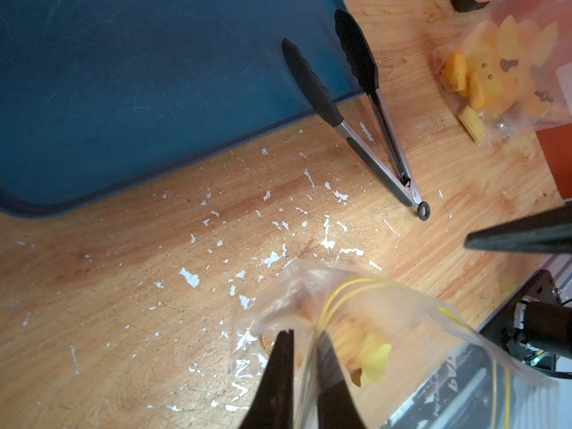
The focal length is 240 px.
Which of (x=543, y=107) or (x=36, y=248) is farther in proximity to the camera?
(x=543, y=107)

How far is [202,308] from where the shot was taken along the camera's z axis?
0.226 metres

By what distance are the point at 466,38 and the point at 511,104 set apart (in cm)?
11.3

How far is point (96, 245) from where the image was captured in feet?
0.687

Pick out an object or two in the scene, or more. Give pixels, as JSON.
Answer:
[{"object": "resealable bag", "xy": [385, 316]}]

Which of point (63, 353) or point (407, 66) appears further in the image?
point (407, 66)

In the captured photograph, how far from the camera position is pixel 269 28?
0.887ft

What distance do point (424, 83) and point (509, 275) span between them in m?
0.309

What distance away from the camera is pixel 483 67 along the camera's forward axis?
31.4 centimetres

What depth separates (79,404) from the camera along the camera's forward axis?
0.646 feet

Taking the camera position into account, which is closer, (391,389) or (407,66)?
(391,389)

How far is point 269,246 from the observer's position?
249 millimetres

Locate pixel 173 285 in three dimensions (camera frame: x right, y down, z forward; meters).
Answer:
(-0.097, 0.058, 0.222)

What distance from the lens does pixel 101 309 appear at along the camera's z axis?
0.676 ft

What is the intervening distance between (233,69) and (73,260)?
0.214 meters

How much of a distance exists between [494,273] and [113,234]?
480 millimetres

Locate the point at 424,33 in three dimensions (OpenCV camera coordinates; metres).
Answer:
(0.219, -0.267, 0.354)

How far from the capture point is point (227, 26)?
25.6 cm
